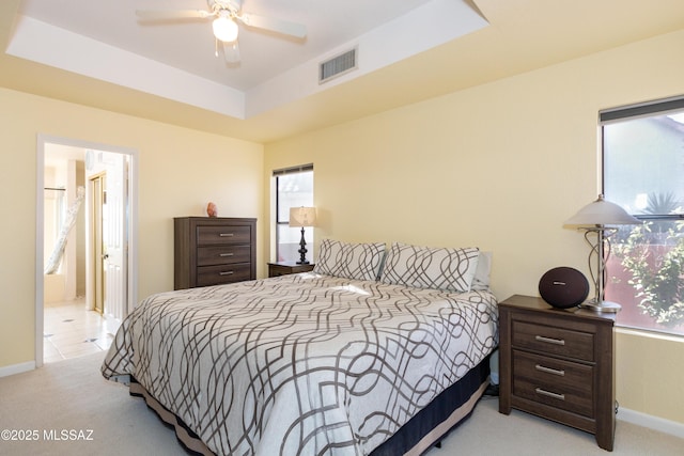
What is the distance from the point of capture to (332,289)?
2.67 metres

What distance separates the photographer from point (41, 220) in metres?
3.12

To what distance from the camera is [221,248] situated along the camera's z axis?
3949 millimetres

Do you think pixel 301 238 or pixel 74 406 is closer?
pixel 74 406

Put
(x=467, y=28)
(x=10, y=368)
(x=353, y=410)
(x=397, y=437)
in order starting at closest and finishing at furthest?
(x=353, y=410) → (x=397, y=437) → (x=467, y=28) → (x=10, y=368)

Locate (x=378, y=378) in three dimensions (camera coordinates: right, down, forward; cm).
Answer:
(16, 64, 145)

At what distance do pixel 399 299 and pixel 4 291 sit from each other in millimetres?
3345

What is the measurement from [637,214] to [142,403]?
3.65 metres

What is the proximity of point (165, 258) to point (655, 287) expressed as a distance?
4444mm

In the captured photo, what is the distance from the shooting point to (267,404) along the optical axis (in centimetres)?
124

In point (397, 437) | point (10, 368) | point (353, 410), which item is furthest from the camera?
point (10, 368)

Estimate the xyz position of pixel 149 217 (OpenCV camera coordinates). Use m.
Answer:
(-2.16, -0.12, 3.83)

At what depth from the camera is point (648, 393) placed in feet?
7.01

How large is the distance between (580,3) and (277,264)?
356 cm

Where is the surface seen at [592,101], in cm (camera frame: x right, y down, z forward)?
(174, -88, 237)

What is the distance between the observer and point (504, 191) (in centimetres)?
275

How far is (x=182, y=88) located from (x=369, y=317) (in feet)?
9.37

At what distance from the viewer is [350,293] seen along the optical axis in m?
2.55

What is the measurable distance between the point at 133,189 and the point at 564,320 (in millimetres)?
4099

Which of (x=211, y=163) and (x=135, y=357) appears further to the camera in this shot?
(x=211, y=163)

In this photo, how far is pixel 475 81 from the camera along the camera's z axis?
2.80 metres

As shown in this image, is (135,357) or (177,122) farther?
(177,122)

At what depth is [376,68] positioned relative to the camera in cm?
259
